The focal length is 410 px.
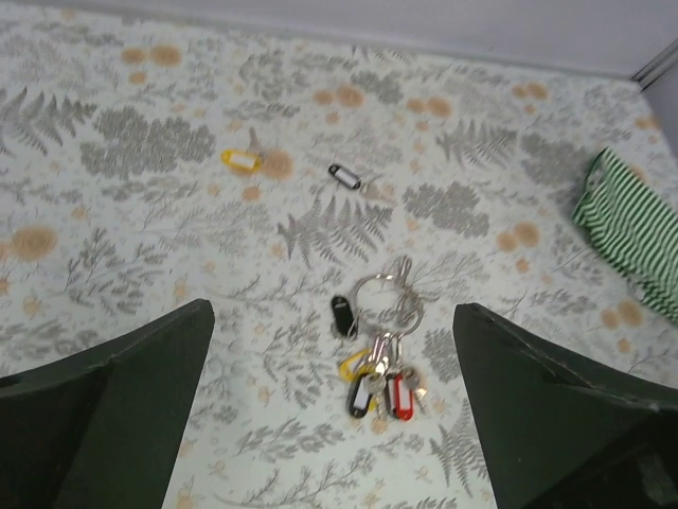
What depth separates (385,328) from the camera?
1.580ft

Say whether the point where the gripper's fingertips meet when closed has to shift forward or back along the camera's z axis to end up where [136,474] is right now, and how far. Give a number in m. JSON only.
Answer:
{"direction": "back", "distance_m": 0.054}

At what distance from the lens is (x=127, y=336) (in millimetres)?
105

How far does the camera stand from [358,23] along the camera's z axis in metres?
0.654

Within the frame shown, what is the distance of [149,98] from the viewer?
1.720 feet

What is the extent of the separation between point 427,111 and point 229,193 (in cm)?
33.6

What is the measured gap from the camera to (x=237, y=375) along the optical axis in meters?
0.422

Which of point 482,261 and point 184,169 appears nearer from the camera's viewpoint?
point 184,169

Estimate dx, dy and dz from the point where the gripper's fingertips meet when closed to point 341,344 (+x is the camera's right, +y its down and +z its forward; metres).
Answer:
(0.004, 0.075, 0.312)

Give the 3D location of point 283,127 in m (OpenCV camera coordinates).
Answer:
(-0.079, -0.179, 0.557)

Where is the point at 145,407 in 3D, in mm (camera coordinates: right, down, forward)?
(-48, 36, 99)

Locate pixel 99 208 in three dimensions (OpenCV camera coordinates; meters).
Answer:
(-0.269, -0.058, 0.454)

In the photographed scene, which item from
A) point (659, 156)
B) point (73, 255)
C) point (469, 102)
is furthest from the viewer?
point (659, 156)

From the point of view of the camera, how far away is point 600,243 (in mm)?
590

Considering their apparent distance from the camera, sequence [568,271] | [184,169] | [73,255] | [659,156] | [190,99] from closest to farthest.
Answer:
[73,255] < [184,169] < [190,99] < [568,271] < [659,156]

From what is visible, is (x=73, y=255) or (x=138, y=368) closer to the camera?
(x=138, y=368)

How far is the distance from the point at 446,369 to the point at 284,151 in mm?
341

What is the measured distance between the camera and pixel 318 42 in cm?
63.8

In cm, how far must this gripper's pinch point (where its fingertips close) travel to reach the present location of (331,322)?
32.3

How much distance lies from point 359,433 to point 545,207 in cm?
43.2

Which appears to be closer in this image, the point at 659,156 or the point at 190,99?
the point at 190,99

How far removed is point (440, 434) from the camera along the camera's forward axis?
0.449 meters

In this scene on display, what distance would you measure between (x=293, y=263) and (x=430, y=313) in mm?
176

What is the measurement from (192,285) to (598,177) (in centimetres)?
60.8

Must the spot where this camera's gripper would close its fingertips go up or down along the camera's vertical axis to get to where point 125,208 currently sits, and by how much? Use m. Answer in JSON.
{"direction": "up", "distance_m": 0.077}

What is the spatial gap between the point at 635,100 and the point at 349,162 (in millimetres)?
628

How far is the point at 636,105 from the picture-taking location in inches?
30.82
